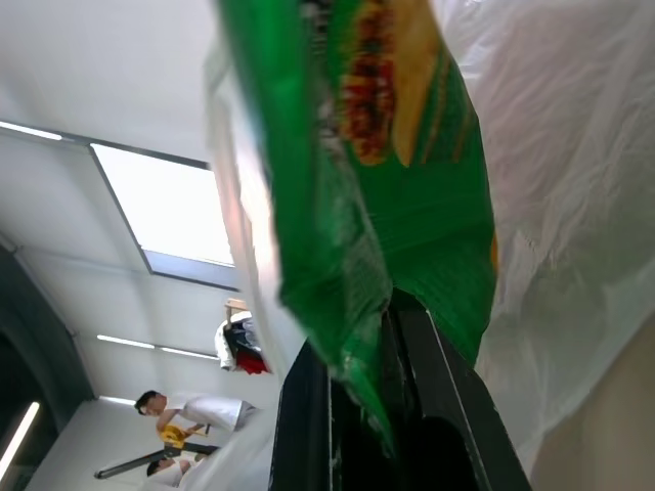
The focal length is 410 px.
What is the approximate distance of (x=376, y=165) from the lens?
4.18 inches

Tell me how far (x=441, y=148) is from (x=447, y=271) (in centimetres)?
3.9

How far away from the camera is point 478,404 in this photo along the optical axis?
0.064 m

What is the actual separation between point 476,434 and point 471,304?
0.078 metres

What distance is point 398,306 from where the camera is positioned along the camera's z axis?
7.9cm

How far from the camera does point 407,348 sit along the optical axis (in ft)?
0.229

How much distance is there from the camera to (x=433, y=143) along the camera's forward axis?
0.400ft

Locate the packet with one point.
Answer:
(409, 183)

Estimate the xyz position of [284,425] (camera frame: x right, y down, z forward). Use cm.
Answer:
(-0.6, 2.9, 6.4)

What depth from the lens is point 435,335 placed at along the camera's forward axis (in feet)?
0.240

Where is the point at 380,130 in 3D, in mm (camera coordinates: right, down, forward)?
(15, -30, 104)

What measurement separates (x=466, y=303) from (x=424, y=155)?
50 mm

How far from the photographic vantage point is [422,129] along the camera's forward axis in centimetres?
11.7

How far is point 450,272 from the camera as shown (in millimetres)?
130
